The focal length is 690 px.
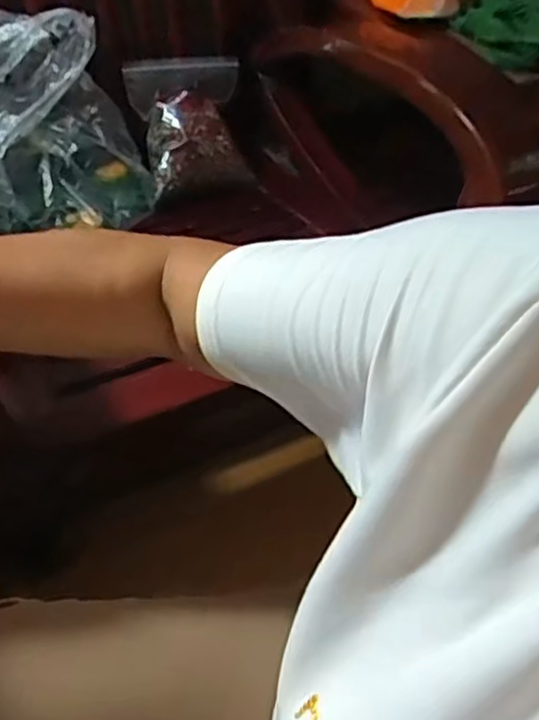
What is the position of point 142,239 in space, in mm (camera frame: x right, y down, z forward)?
(-79, -74, 429)

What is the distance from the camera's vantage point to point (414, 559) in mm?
278

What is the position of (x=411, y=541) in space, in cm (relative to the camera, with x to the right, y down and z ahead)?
(5.6, 7.2, 27.4)

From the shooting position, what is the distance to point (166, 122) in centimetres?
99.1

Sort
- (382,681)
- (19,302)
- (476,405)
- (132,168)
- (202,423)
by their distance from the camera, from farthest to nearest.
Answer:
(132,168), (202,423), (19,302), (382,681), (476,405)

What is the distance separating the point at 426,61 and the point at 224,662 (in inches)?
28.15

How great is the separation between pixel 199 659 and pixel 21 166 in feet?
2.315

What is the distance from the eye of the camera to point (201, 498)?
1012 millimetres

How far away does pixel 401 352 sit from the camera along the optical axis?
27.8cm

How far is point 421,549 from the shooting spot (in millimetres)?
276

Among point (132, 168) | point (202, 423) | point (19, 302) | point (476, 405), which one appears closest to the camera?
point (476, 405)

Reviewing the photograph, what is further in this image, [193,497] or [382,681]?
[193,497]

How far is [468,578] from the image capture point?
251 millimetres

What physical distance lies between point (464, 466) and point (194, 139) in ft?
2.744

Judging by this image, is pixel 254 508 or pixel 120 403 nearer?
pixel 120 403

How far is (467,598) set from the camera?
0.250 meters

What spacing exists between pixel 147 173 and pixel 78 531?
51.3 centimetres

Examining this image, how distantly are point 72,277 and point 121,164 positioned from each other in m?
0.645

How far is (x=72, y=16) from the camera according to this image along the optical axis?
2.704ft

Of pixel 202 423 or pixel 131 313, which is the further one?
pixel 202 423

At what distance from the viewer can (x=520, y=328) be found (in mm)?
225

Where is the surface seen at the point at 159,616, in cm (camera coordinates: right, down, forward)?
(-7.6, 17.7, 47.2)

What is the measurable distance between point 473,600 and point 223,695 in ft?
0.837
